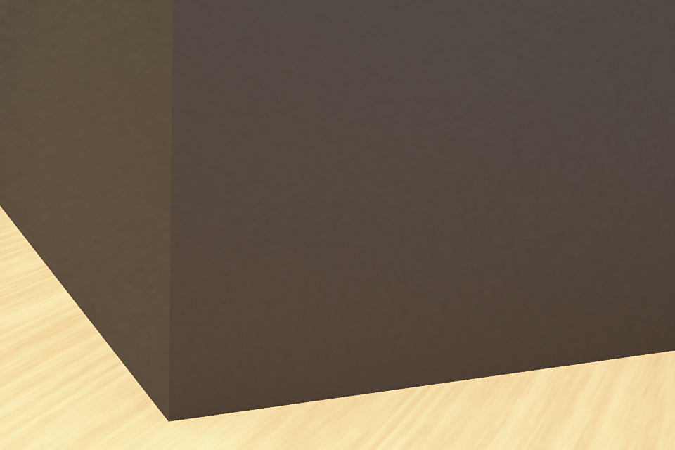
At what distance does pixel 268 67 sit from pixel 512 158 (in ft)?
0.206

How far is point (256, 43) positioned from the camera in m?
0.231

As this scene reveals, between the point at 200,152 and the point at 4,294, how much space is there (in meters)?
0.112

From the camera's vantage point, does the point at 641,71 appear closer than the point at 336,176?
No

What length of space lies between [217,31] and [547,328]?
0.109 m

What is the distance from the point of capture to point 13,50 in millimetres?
371

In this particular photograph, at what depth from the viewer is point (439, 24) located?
9.74 inches

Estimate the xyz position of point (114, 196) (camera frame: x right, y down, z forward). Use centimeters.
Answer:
(-5.1, -0.6, 27.0)

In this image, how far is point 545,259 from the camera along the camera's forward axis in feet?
0.900

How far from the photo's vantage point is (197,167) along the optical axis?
0.232 m

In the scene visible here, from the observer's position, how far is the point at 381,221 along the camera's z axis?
253 mm

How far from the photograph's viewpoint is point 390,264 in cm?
25.7

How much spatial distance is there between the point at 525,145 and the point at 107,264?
0.333 feet

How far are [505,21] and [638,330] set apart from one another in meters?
0.088

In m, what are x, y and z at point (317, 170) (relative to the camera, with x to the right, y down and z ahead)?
(-0.004, -0.011, 0.244)

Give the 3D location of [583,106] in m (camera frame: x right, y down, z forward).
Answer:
(0.056, -0.027, 0.268)

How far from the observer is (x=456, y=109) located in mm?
254

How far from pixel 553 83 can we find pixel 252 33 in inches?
2.86

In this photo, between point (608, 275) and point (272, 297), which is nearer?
point (272, 297)

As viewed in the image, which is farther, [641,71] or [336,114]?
[641,71]

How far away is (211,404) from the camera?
0.808ft
